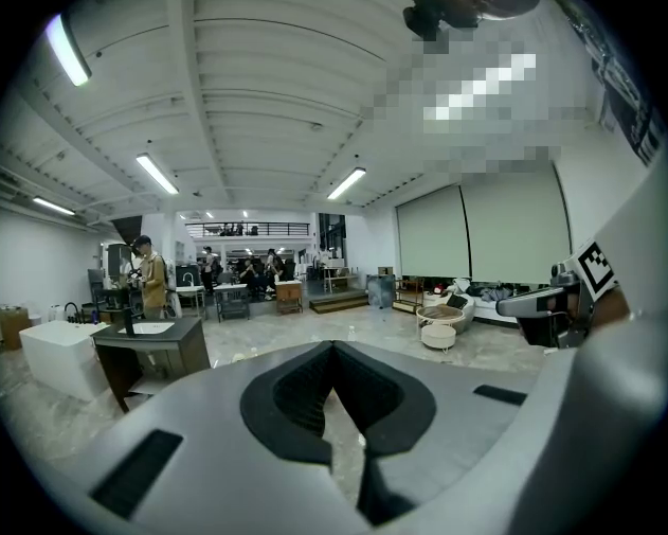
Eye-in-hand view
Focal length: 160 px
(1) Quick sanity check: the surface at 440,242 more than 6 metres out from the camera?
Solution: no
